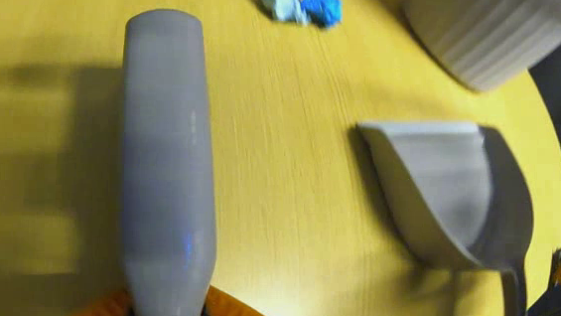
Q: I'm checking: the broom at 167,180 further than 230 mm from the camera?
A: No.
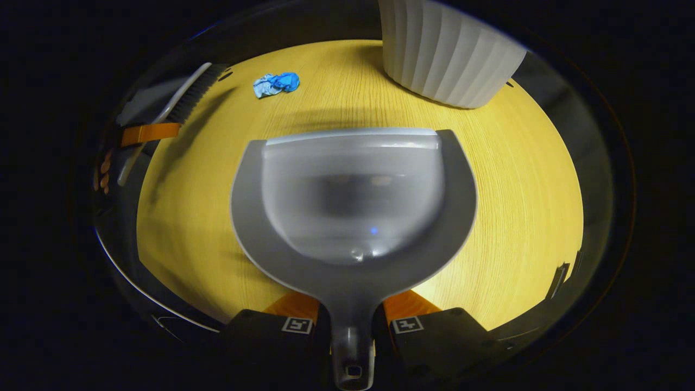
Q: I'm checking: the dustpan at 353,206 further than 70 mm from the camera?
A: Yes.
